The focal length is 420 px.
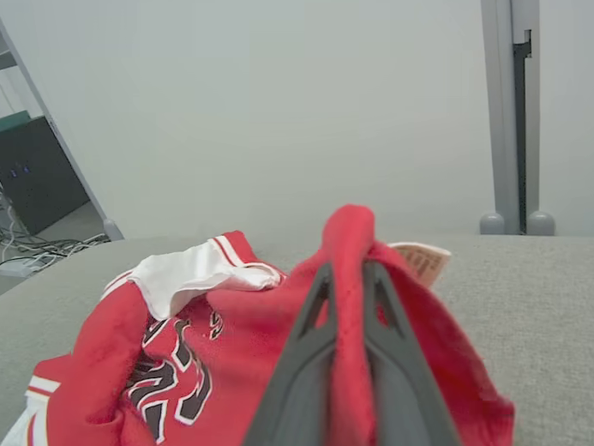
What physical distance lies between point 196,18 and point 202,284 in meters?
0.558

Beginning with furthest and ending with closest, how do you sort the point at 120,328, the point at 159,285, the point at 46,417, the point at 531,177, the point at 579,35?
the point at 531,177 > the point at 579,35 > the point at 159,285 > the point at 120,328 > the point at 46,417

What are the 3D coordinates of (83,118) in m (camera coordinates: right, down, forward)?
(-0.460, -0.225, 0.993)

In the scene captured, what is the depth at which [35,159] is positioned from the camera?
2.004 metres

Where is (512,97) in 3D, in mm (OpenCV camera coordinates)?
(287, -170, 537)

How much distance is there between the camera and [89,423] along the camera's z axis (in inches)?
8.91

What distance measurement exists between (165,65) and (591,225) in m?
0.757

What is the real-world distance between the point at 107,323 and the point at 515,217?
0.564 m

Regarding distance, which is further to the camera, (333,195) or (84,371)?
(333,195)

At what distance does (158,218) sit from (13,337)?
2.036 feet

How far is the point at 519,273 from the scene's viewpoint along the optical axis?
0.973ft

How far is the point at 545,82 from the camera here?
19.85 inches

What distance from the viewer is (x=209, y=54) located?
742mm

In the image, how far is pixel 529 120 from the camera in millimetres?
535

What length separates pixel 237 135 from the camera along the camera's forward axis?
0.798 meters

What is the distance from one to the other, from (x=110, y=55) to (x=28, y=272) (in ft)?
3.597

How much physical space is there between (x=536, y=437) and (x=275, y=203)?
0.687 metres

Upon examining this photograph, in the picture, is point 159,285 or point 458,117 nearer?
point 159,285

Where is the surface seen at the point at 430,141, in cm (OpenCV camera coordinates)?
(20.0, -12.4, 61.6)

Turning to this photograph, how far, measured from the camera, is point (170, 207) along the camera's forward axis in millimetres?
1002

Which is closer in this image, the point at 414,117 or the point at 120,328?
the point at 120,328

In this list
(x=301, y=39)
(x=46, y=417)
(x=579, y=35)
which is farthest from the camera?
(x=301, y=39)

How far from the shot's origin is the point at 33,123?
2015mm
